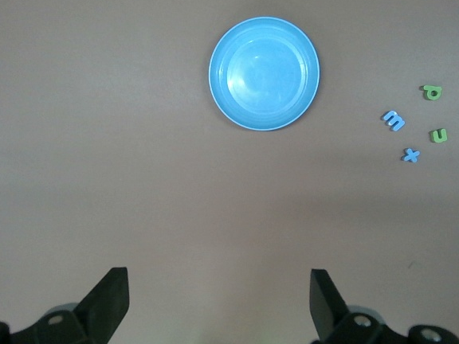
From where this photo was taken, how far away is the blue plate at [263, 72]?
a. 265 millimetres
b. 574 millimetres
b
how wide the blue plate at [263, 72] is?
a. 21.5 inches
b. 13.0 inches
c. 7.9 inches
c
